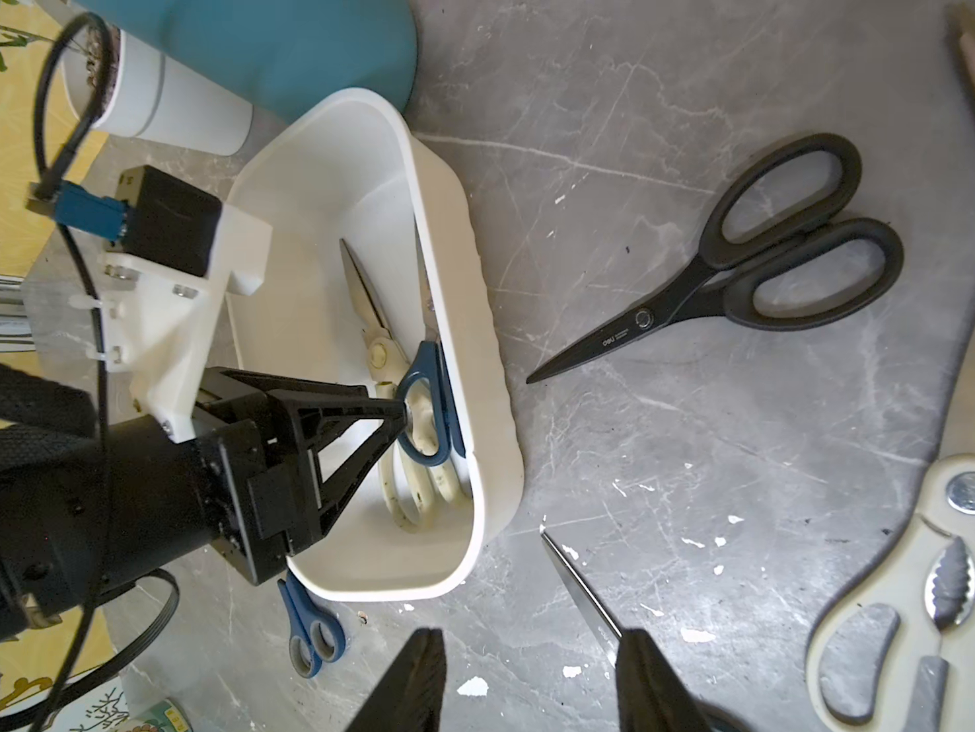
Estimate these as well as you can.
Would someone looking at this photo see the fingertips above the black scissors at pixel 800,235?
No.
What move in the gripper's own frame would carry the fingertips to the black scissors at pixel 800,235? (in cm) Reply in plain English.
The TCP reaches the black scissors at pixel 800,235 after a tool-frame translation of 12.1 centimetres to the right, 6.0 centimetres up and 14.1 centimetres forward.
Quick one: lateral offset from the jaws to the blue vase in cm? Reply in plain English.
In the left-right direction, the blue vase is displaced from the claw by 11.8 centimetres to the left.
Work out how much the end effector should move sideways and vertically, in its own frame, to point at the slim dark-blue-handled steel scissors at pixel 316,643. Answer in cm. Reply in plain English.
To line the gripper up with the slim dark-blue-handled steel scissors at pixel 316,643 in its own frame, it should move 16.5 centimetres to the left and 24.0 centimetres down.
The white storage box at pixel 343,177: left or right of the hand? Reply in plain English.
Aligning the TCP with the white storage box requires a shift to the left.
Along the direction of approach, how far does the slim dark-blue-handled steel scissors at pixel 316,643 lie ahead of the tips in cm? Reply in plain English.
The forward distance from the fingertips along the tool axis to the slim dark-blue-handled steel scissors at pixel 316,643 is 17.7 centimetres.
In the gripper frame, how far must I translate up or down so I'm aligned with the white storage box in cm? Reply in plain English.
The up/down offset of the white storage box from the tool axis, in the tool frame, is 7.8 centimetres up.
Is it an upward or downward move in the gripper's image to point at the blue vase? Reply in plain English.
From the wrist cam's viewpoint, getting the tool on the blue vase means going up.
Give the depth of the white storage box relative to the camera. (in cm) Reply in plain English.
In this image, the depth of the white storage box is roughly 28.2 centimetres.
